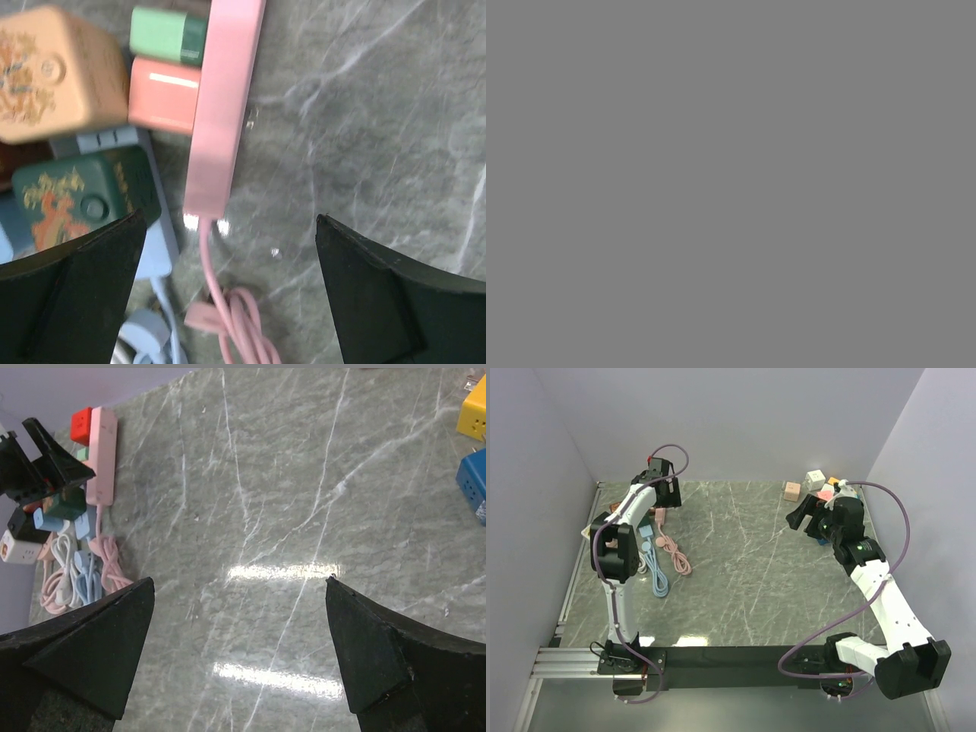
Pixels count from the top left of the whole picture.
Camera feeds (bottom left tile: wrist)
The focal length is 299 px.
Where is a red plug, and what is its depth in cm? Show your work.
Pixel: (81, 421)
Edge pixels: (79, 443), (82, 410)
Span in the image = sqrt((82 - 79)**2 + (443 - 410)**2) = 33 px
Physical span ~ 6.7 cm
Distance = focal length * physical span / span in the image = 299 * 6.7 / 33 = 60.7 cm
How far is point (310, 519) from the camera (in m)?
0.397
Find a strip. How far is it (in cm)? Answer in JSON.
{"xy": [103, 455], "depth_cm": 59.4}
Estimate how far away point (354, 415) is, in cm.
38.9
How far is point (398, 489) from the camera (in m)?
0.349
